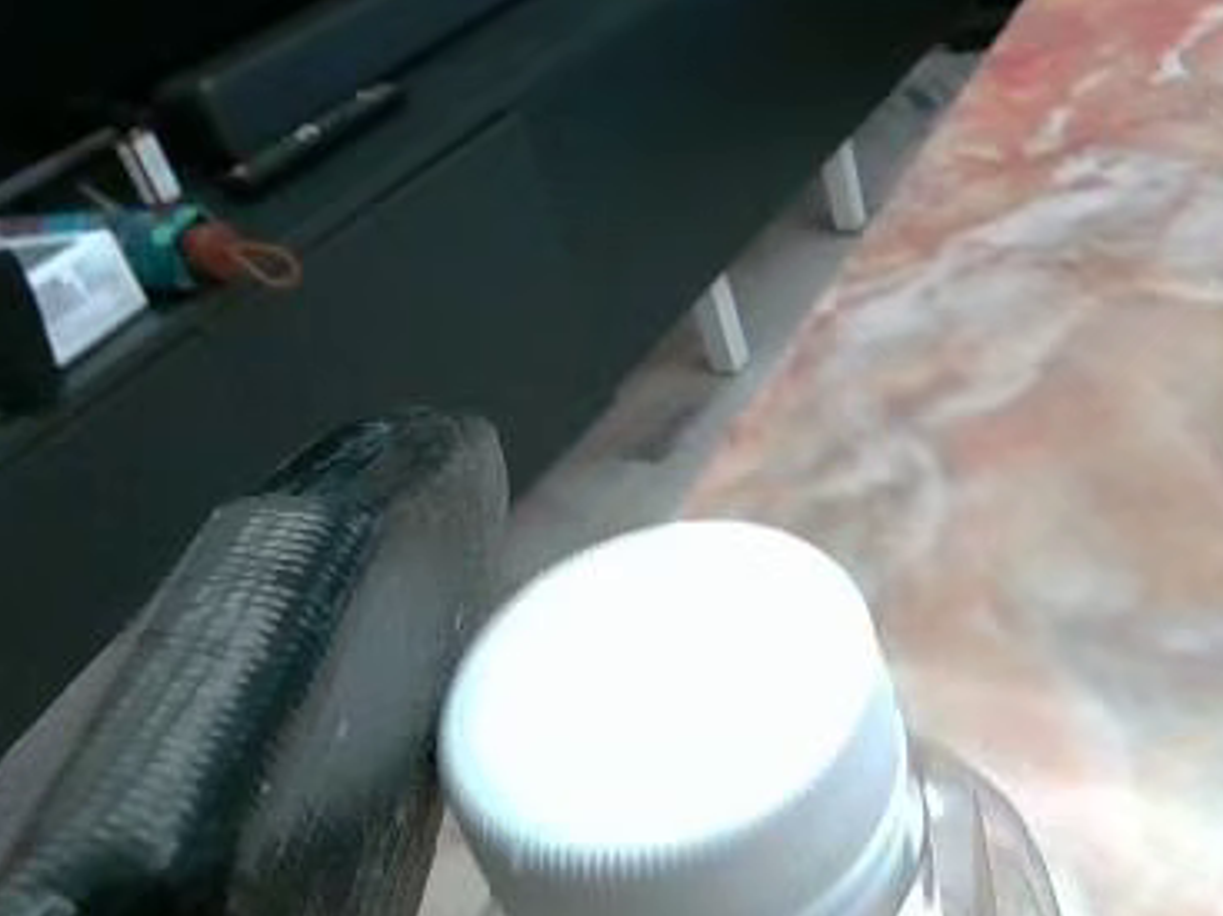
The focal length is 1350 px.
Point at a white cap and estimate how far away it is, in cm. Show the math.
Position in the image: (674, 744)
Opposite edges: (470, 841), (894, 700)
Size in the image = √((894 - 470)² + (841 - 700)²) = 447 px
Physical size ≈ 2.5 cm
Depth = focal length · physical size / size in the image = 1350 · 2.5 / 447 = 7.6 cm
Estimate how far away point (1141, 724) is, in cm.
24.3
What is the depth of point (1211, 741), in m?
0.236
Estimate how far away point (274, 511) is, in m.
0.075
